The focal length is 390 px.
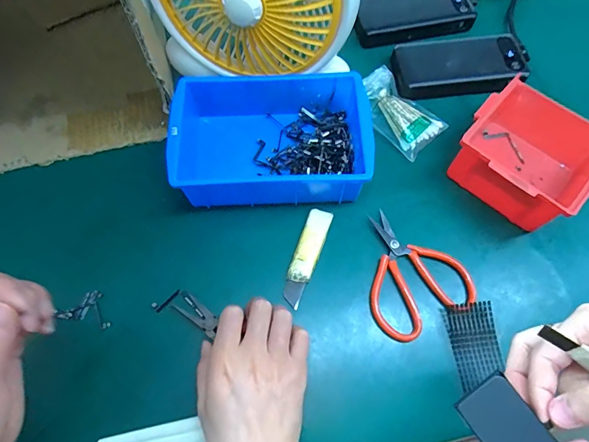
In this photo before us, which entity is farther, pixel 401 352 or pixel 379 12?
pixel 379 12

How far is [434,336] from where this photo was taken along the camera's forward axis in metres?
0.375

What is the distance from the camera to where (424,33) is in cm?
51.8

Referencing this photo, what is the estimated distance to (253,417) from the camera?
29.4 cm

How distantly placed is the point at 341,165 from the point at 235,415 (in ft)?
0.857

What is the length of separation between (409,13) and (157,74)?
0.341 meters

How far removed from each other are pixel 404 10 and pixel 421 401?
46.7cm

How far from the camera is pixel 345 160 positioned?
423mm

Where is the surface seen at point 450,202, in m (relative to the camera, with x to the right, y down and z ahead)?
(0.172, -0.020, 0.431)

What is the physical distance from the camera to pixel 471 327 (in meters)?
0.372

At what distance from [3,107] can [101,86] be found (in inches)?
4.92

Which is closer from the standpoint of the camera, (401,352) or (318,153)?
(401,352)

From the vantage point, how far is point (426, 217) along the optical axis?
1.389ft

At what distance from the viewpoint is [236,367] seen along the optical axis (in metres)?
0.308

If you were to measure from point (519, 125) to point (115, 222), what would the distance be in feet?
1.530

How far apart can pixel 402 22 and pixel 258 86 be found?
225 mm

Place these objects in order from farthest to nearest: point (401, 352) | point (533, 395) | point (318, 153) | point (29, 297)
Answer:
1. point (318, 153)
2. point (401, 352)
3. point (29, 297)
4. point (533, 395)

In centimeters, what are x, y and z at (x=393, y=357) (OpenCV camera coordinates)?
(9.4, 12.9, 37.1)

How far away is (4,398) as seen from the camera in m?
0.251

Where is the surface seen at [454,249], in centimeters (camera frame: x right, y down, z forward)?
(16.7, 3.0, 40.8)

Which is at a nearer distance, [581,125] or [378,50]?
[581,125]

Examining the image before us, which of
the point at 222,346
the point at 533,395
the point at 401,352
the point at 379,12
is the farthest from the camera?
the point at 379,12

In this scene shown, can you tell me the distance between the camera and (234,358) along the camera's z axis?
314 millimetres
